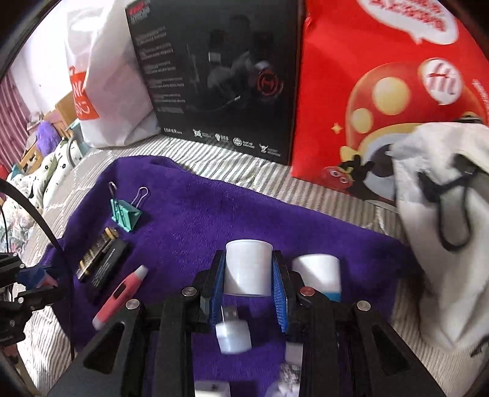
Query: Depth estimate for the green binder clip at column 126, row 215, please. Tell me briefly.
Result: Around 16.6 cm.
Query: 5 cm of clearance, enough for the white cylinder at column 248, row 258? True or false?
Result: True.
